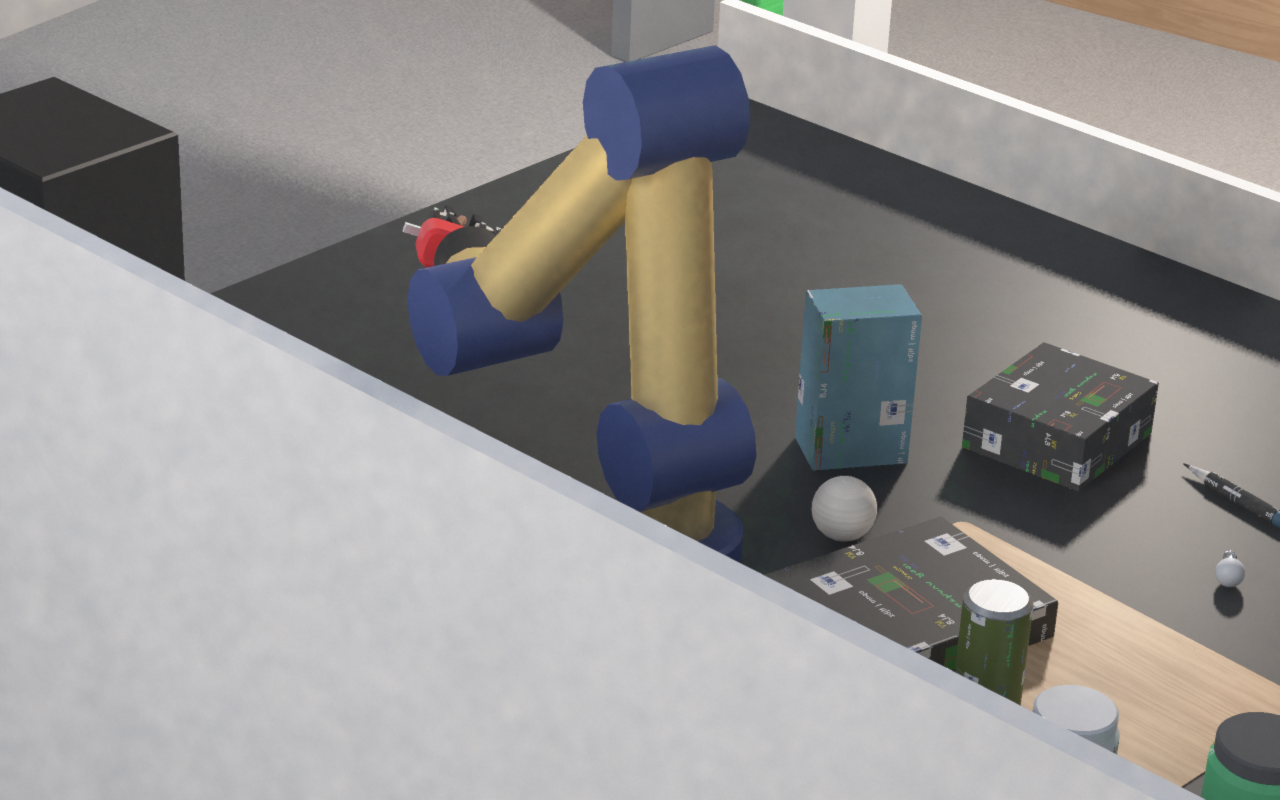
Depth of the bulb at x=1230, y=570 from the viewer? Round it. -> 2.4 m.
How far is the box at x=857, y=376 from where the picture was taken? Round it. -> 2.5 m.
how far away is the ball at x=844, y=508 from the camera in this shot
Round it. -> 2.4 m.
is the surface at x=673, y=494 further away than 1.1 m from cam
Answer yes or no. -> Yes.
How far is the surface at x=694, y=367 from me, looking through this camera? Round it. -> 2.3 m.
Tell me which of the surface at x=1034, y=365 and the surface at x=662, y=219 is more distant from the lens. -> The surface at x=1034, y=365.
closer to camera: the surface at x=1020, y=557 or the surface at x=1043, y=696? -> The surface at x=1043, y=696.
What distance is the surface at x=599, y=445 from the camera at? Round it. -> 2.4 m.
